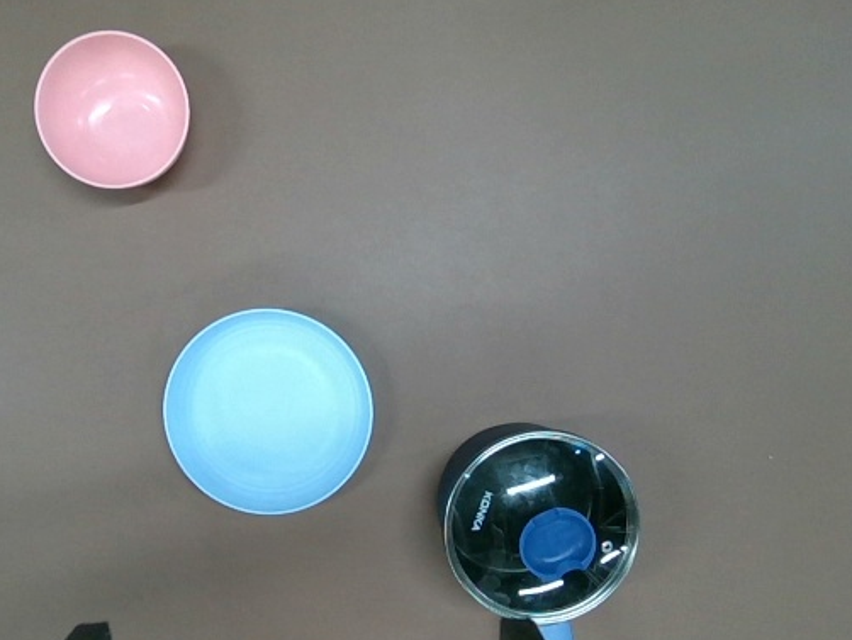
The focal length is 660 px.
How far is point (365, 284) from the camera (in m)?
0.639
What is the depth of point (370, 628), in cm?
67.0
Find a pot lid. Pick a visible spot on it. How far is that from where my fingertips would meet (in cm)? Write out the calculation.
Where the fingertips would meet: at (307, 632), depth ≈ 16.4 cm
Pot lid: at (545, 523), depth ≈ 53.5 cm
Forward = object depth − fingertip depth = 53.5 − 16.4 = 37.1 cm
Right of the fingertips ≈ 17.0 cm
Down from the fingertips ≈ 4.7 cm
Distance = √(forward² + right² + down²) = √(37.1² + 17.0² + 4.7²) = 41.1 cm
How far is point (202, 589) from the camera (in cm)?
66.7
